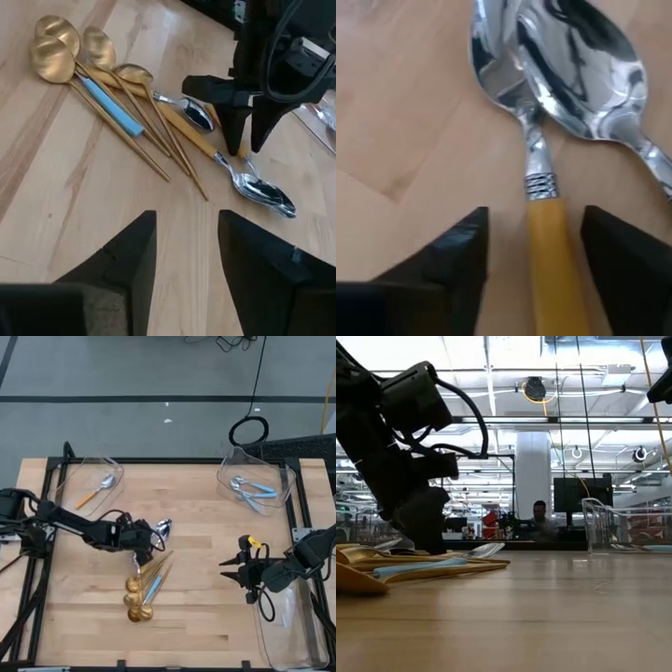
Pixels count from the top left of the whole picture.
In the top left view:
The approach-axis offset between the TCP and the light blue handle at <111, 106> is 24.1 centimeters.
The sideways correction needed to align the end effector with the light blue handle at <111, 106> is 6.3 centimeters to the left.
